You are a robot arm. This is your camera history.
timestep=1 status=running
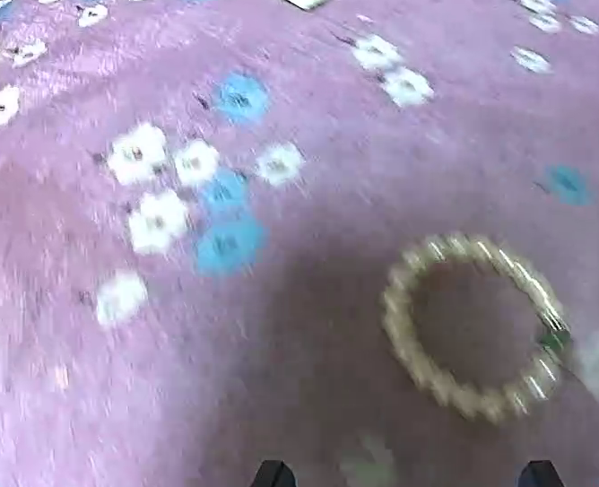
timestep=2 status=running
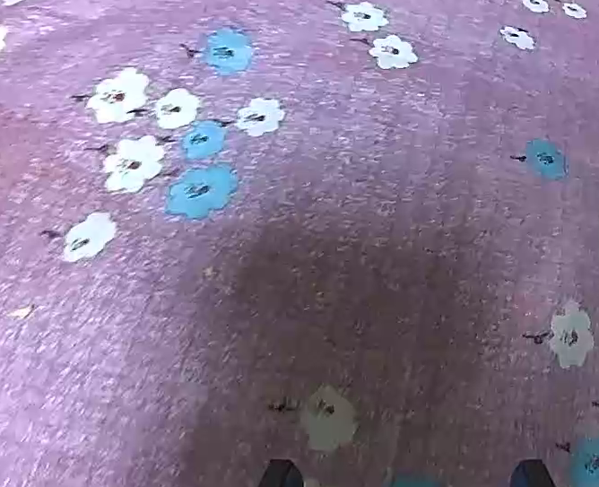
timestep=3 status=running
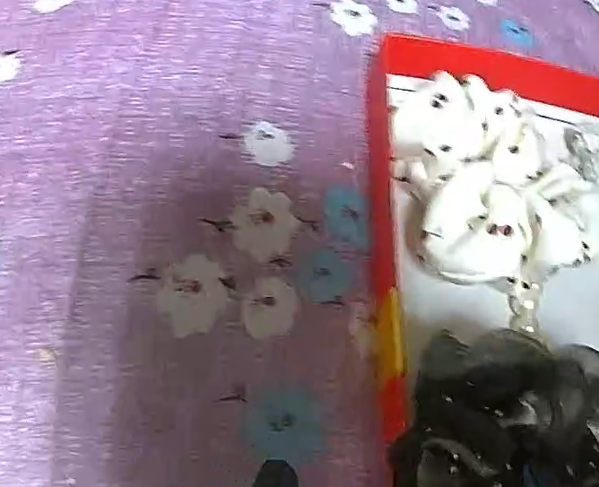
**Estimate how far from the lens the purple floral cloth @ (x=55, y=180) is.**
18.8 centimetres.

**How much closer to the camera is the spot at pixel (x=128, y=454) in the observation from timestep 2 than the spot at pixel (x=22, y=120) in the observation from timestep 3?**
4.3 centimetres.

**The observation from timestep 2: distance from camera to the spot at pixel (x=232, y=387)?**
16.9 centimetres.

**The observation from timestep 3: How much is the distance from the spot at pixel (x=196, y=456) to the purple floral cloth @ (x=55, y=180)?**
11.0 centimetres.

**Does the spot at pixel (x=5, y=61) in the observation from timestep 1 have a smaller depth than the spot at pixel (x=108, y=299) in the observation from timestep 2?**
No.

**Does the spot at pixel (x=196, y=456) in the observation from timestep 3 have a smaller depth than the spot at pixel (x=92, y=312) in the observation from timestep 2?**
Yes.

